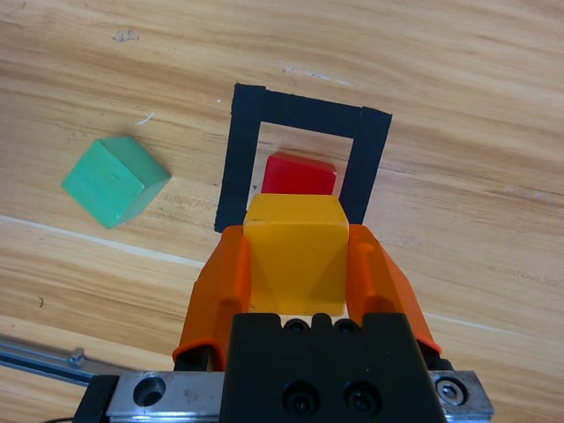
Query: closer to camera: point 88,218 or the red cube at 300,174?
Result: the red cube at 300,174
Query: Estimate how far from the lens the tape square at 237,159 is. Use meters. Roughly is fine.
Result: around 0.24 m
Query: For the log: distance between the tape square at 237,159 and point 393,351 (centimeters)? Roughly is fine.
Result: around 19 cm
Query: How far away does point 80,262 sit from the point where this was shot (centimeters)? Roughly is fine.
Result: around 27 cm
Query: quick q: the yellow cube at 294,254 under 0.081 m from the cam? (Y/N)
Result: N
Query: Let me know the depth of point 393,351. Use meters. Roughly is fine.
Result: around 0.07 m
